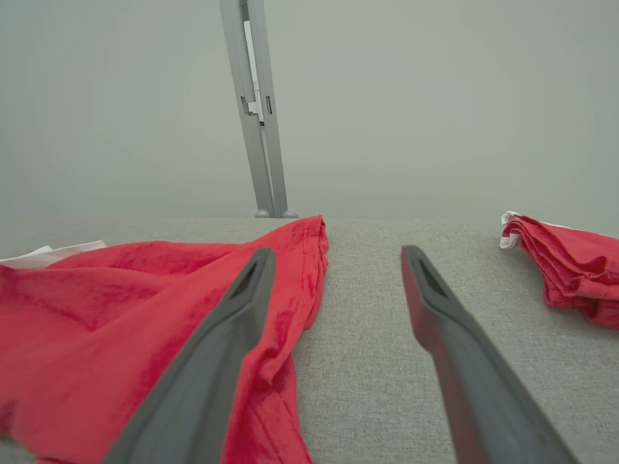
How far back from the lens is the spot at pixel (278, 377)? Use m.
Approximately 0.217 m.
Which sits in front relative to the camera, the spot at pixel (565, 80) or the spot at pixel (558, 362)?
The spot at pixel (558, 362).
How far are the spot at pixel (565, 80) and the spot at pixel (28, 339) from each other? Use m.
Approximately 0.837 m.
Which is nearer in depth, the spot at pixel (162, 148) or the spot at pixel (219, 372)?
The spot at pixel (219, 372).
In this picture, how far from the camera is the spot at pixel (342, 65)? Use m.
Approximately 0.601 m.
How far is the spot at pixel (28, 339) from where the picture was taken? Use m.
Approximately 0.251 m.
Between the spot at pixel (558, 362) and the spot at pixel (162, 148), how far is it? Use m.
Approximately 0.800 m.
